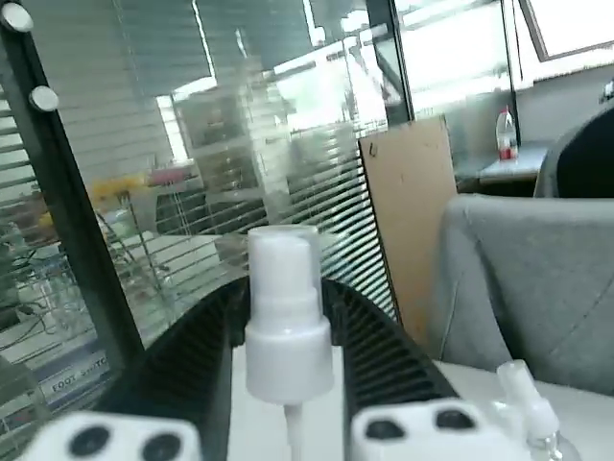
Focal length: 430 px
**Question:** Tell me the distance from the viewpoint to the spot at <242, 316>.
(A) 4.6 in (B) 7.0 in
**Answer:** (A) 4.6 in

**Question:** More than 9 in between the camera and the spot at <281, 384>?
(A) No (B) Yes
**Answer:** (A) No

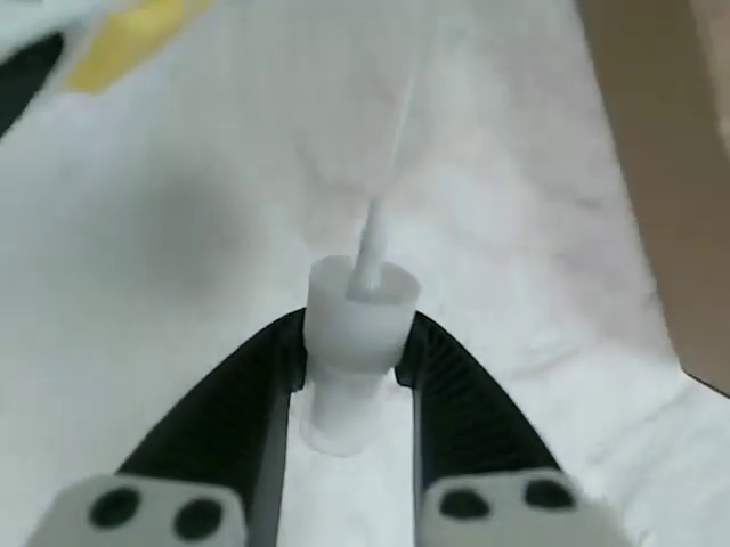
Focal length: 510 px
**Question:** Tell me the distance from the viewpoint to the spot at <404, 527>.
(A) 26.0 in (B) 4.2 in (C) 7.7 in (D) 14.2 in
**Answer:** (C) 7.7 in

**Question:** More than 20 in between the camera and the spot at <445, 198>?
(A) Yes (B) No
**Answer:** (B) No

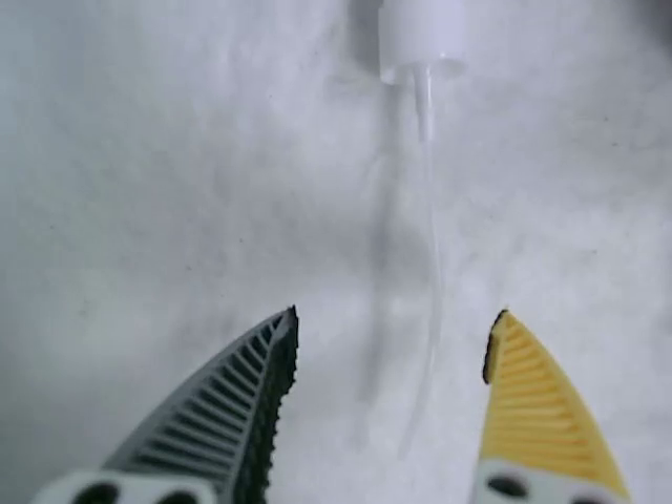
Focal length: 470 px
**Question:** Tell me the distance from the viewpoint to the spot at <504, 396>.
(A) 9.3 in (B) 3.8 in (C) 5.9 in (D) 2.4 in
**Answer:** (B) 3.8 in

**Question:** More than 8.4 in between the camera and the spot at <217, 394>?
(A) Yes (B) No
**Answer:** (B) No

